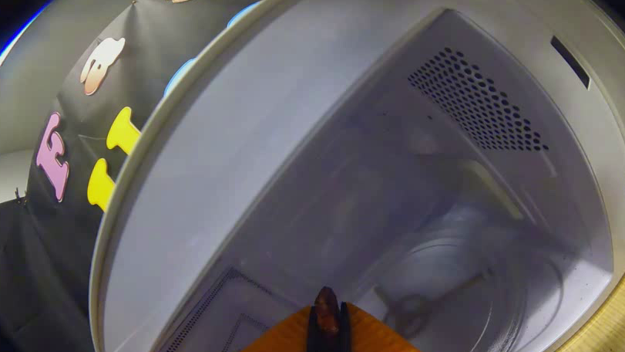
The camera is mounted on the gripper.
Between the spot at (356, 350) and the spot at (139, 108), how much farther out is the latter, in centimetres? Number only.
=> 41.0
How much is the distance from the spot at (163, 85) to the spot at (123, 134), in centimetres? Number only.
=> 16.8
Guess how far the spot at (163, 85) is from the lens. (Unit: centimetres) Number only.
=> 48.4
